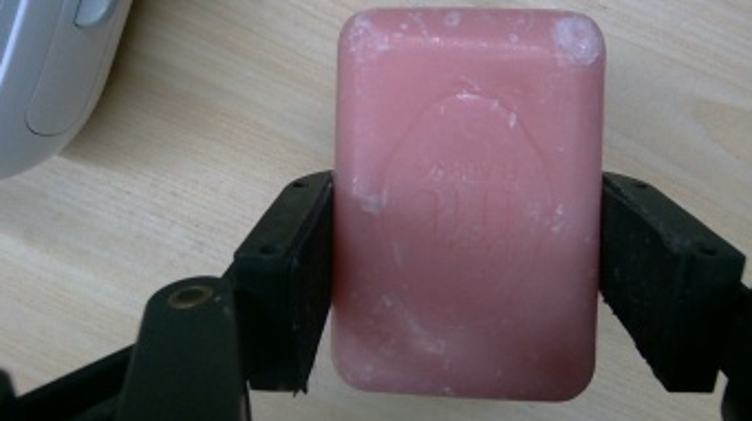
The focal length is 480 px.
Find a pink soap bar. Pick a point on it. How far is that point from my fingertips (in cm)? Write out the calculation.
Where the fingertips would meet: pixel (460, 204), depth ≈ 11.2 cm
Pink soap bar: pixel (470, 104), depth ≈ 8.1 cm
Forward = object depth - fingertip depth = 8.1 - 11.2 = -3.1 cm
Right of the fingertips ≈ -0.1 cm
Down from the fingertips ≈ -1.9 cm
Straight-line distance = sqrt(forward^2 + right^2 + down^2) = sqrt((-3.1)^2 + (-0.1)^2 + (-1.9)^2) = 3.6 cm
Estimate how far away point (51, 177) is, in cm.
17.0
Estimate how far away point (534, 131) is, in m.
0.080
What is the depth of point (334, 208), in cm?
8.7
